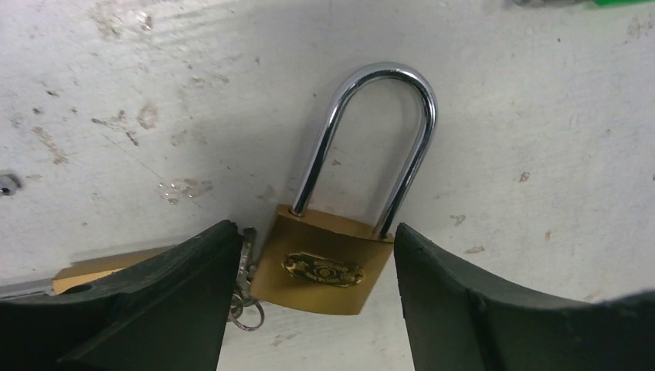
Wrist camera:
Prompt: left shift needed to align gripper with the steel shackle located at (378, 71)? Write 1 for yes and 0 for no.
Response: 0

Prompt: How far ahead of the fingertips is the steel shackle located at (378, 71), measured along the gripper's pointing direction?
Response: Roughly 3.7 centimetres.

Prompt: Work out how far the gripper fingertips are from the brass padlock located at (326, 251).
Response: Roughly 1.2 centimetres.

